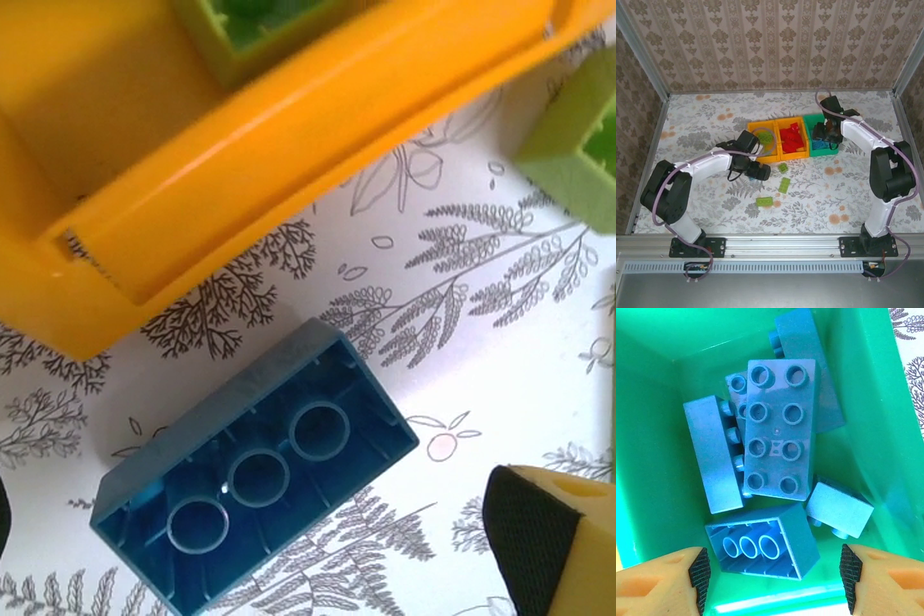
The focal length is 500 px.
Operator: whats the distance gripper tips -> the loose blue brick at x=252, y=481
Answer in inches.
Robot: 0.6
